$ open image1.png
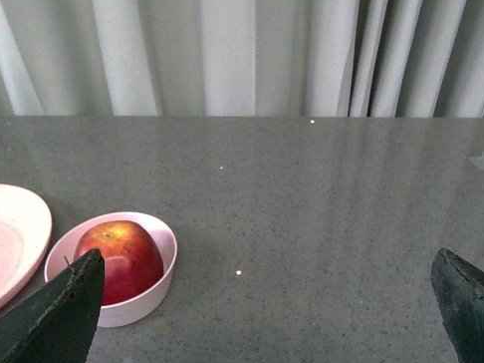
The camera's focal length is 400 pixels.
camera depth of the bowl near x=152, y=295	14 inches
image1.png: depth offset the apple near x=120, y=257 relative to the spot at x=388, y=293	-2 inches
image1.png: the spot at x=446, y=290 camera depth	4 inches
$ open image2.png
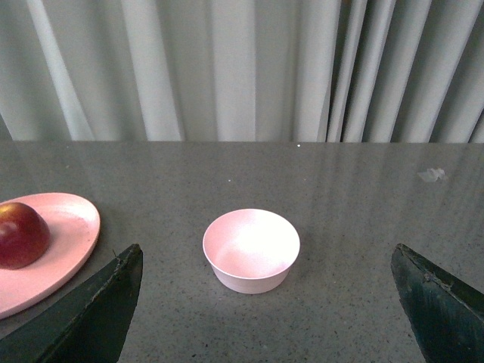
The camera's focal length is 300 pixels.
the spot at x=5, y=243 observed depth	14 inches
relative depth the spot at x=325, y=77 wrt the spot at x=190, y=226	6 inches
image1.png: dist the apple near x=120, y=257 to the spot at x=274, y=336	6 inches
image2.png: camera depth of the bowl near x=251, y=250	17 inches
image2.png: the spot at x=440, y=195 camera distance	21 inches
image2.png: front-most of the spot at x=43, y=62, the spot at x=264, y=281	the spot at x=264, y=281
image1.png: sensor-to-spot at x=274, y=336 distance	14 inches
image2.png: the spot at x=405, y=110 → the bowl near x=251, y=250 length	20 inches
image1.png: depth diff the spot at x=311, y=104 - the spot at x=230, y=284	12 inches
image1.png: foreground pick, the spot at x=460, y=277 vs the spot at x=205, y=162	the spot at x=460, y=277
